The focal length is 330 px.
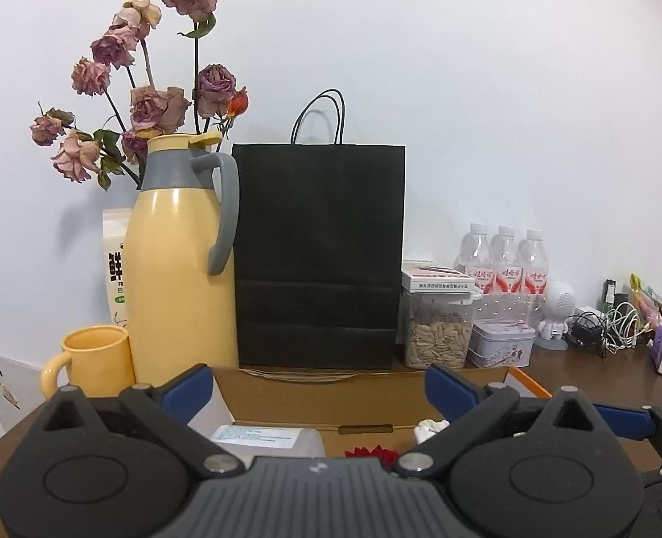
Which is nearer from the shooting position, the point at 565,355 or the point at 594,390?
the point at 594,390

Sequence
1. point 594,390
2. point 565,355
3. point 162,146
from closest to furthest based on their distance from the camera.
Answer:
point 162,146 → point 594,390 → point 565,355

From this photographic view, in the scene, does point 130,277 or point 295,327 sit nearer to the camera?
point 130,277

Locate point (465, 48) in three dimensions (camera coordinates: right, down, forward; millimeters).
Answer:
(276, -452, 530)

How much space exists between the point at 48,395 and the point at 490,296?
0.67 m

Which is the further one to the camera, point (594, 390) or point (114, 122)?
point (114, 122)

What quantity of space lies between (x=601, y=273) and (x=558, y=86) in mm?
445

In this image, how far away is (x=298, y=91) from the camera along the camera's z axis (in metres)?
0.54

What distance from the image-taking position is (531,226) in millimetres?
585

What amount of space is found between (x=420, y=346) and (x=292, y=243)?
24.3 centimetres

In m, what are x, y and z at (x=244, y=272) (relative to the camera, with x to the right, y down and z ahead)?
(-0.125, 0.004, 0.476)

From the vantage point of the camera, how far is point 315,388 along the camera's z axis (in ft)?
1.04

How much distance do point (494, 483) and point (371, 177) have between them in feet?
1.45

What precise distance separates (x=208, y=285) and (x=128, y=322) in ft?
0.40

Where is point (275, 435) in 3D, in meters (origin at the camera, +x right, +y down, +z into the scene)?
(-0.032, 0.098, 0.176)

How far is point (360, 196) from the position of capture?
46.0 centimetres

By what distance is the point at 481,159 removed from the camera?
0.57 metres

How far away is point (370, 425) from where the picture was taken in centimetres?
32.7

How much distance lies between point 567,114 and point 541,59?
13.8 centimetres

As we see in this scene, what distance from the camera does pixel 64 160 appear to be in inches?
12.33

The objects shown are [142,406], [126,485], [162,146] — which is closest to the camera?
[126,485]

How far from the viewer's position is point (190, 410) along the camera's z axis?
0.11 meters

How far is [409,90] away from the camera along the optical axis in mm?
546
